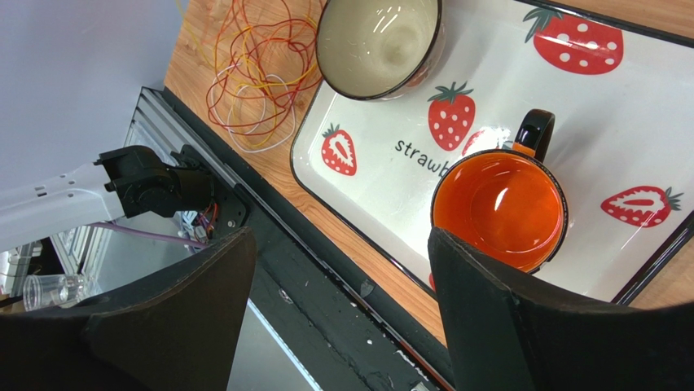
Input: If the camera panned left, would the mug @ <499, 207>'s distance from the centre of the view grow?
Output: Yes.
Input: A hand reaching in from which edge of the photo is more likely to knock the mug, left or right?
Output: Right.
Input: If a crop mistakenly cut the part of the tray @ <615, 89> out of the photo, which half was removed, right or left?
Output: Right.
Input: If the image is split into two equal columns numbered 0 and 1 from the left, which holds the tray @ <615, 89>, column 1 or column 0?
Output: Column 1.
